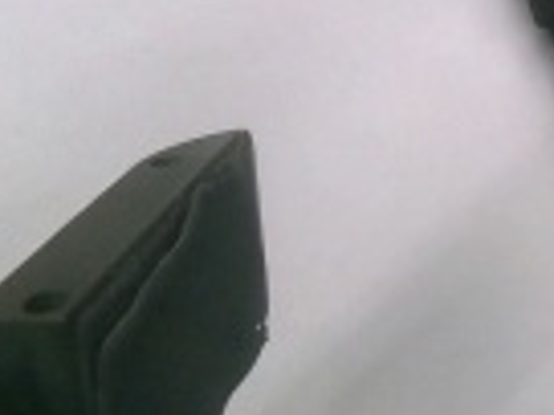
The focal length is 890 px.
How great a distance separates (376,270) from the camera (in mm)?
151

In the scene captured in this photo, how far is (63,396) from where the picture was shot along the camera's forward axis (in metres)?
0.07

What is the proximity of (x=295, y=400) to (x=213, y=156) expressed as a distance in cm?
6.3

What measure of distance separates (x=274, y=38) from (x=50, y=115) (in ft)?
0.14

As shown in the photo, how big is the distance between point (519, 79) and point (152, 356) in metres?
0.10

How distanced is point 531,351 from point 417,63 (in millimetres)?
58

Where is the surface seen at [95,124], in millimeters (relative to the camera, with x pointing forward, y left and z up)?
(168, 30, 15)

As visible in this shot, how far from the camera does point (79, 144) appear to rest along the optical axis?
0.17 m

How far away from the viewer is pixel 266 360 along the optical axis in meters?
0.15

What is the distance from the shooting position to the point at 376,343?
5.78 inches

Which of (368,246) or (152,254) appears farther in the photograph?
(368,246)

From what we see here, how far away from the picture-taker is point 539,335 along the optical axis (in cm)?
14.3

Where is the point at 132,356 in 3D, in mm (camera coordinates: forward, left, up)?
(75, 11, -11)

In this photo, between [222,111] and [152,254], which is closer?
[152,254]

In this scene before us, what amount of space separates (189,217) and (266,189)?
0.07m

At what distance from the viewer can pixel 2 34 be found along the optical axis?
177 mm

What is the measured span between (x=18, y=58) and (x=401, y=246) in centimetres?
7.8

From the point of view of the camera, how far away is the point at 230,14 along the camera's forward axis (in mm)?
173

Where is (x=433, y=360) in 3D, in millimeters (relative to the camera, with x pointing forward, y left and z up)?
(144, -25, -25)

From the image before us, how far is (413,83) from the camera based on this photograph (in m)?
0.16
